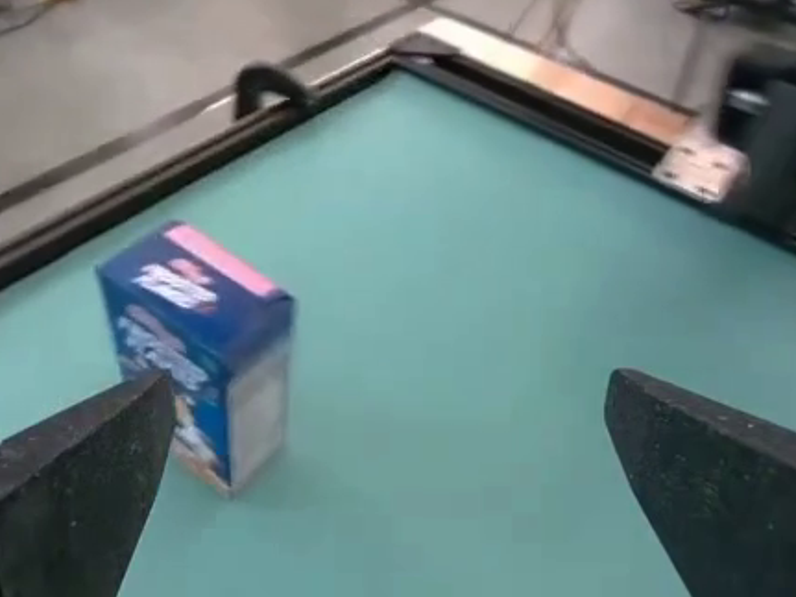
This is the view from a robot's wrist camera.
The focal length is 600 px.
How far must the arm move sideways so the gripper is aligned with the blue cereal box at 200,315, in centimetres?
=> About 6.3 cm left, I think.
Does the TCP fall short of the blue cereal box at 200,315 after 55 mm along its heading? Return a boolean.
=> true
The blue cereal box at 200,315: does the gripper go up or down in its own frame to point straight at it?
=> It's down.
